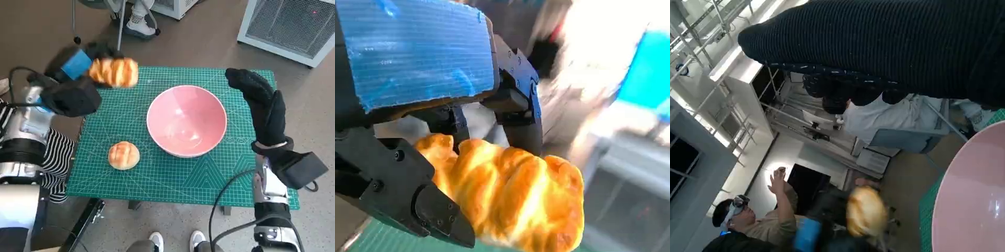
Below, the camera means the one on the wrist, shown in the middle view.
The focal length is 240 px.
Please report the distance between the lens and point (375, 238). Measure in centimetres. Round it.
Estimated at 29 cm.
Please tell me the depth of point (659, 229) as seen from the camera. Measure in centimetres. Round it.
Depth: 113 cm.
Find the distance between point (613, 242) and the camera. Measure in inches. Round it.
Point (613, 242) sits about 50 in away.
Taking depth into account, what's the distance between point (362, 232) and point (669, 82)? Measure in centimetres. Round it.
Just about 110 cm.
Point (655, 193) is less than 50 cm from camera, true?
No.
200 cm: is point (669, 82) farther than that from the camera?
No.
